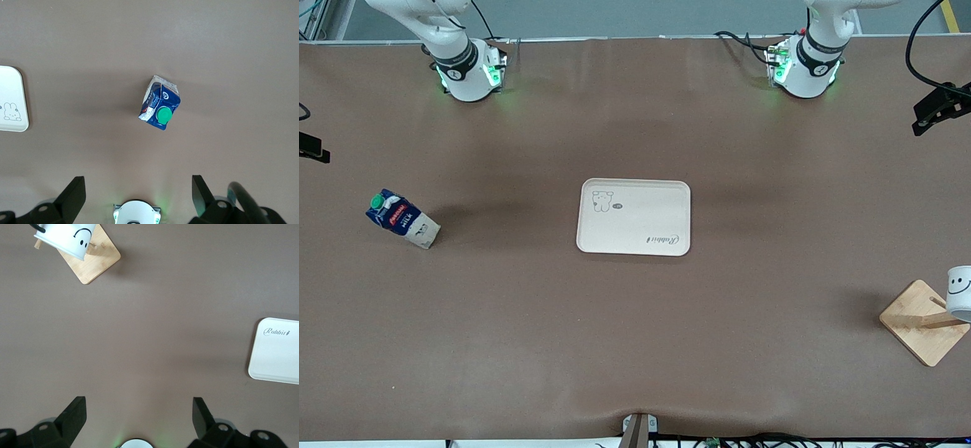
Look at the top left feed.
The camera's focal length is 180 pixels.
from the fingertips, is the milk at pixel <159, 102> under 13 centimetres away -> no
